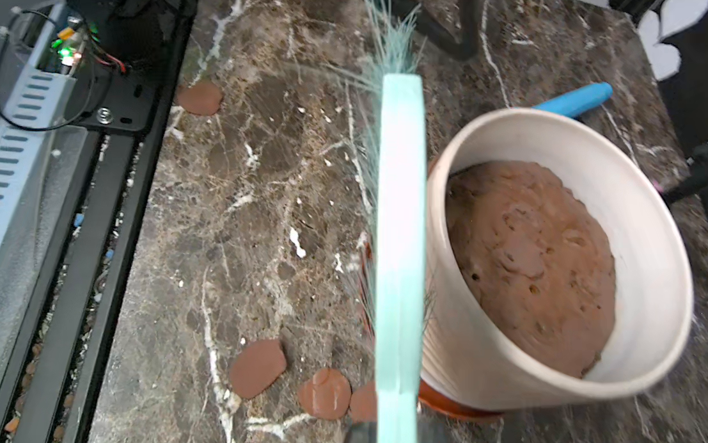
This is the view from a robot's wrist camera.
### Range to the spot at pixel (130, 43)? Tell me briefly.
Looks like 42.8 cm.

### How much distance separates the camera from the spot at pixel (293, 374)? Tell me briefly.
Maybe 38.4 cm.

### Find the distance between the spot at pixel (599, 225) and the spot at pixel (130, 43). Tell me briefly.
approx 47.0 cm

### For this image, determine the depth of the spot at pixel (136, 369). Tell me briefly.
About 36.4 cm from the camera.

### what is distance of the spot at pixel (317, 328) to the camera
Tell me briefly.
Around 40.3 cm.

